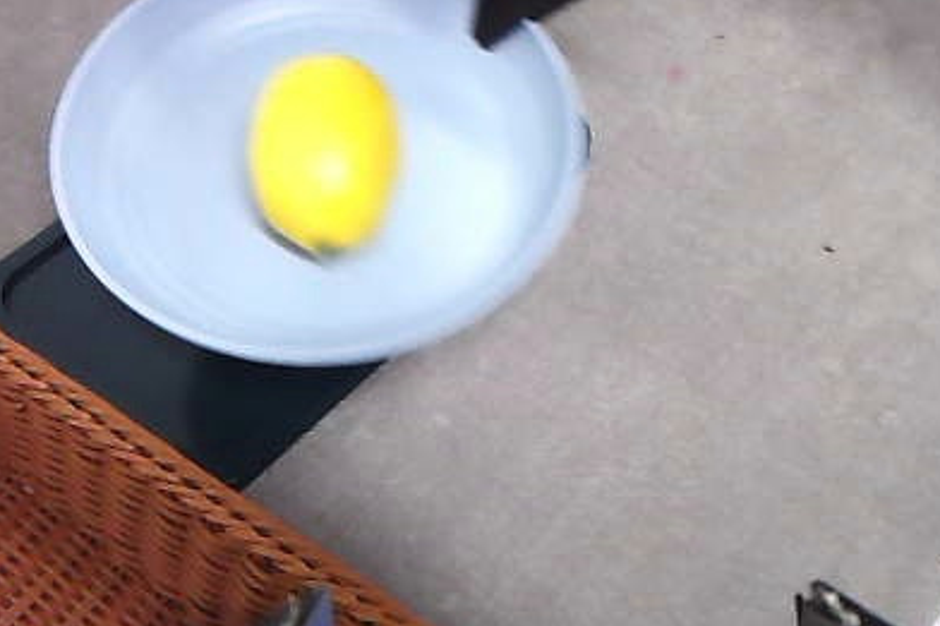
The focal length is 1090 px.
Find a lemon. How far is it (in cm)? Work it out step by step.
Location: (324, 137)
Edge pixels: (323, 56), (323, 253)
Size in pixels = 253 - 56 = 197 px
Real size ≈ 8.8 cm
Depth = focal length × real size / size in pixels = 1090 × 8.8 / 197 = 48.7 cm
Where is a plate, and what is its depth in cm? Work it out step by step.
Location: (149, 135)
Edge pixels: (51, 151), (586, 151)
Size in pixels = 586 - 51 = 535 px
Real size ≈ 23.3 cm
Depth = focal length × real size / size in pixels = 1090 × 23.3 / 535 = 47.5 cm
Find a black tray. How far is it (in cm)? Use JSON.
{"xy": [224, 411], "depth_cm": 46.5}
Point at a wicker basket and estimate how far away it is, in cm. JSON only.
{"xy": [10, 562], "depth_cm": 42.4}
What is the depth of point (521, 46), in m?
0.53
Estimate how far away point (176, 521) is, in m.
0.39
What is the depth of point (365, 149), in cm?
48.4
